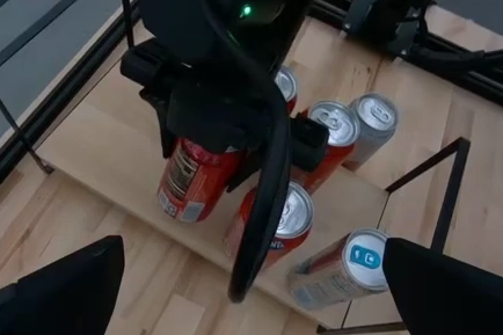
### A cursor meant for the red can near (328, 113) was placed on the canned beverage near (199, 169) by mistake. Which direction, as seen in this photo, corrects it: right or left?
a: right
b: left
a: right

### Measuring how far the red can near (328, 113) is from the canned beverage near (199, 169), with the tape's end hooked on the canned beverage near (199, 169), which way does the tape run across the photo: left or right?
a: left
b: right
b: right

